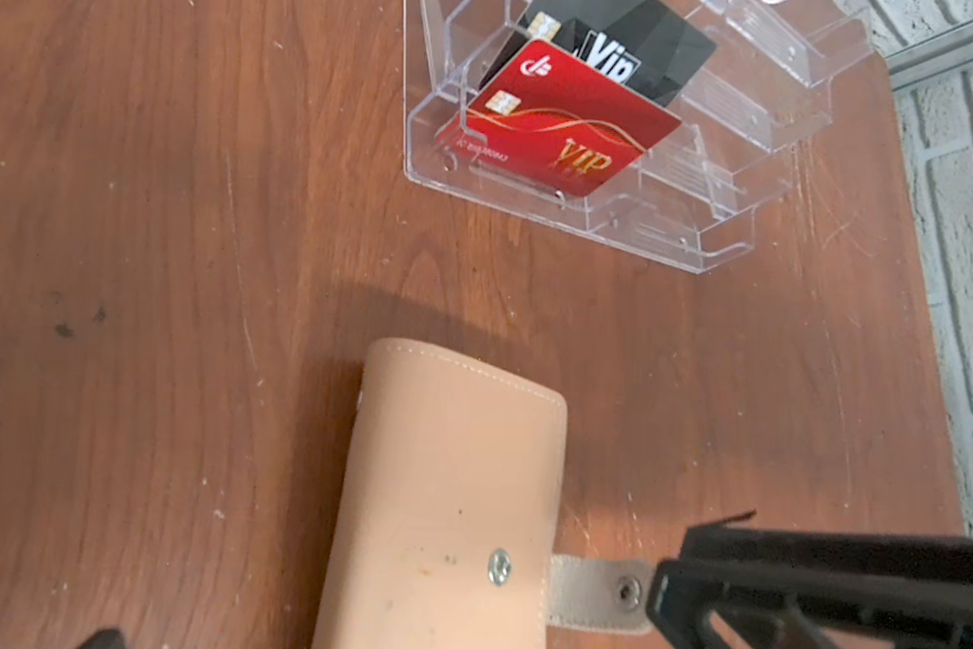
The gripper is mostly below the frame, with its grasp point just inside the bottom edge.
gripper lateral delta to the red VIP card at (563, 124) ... right by 0.041 metres
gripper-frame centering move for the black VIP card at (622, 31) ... right by 0.060 metres, then up by 0.056 metres
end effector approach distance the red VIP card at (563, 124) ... 0.179 metres
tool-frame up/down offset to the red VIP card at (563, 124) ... up by 0.025 metres
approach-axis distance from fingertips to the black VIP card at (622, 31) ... 0.180 metres
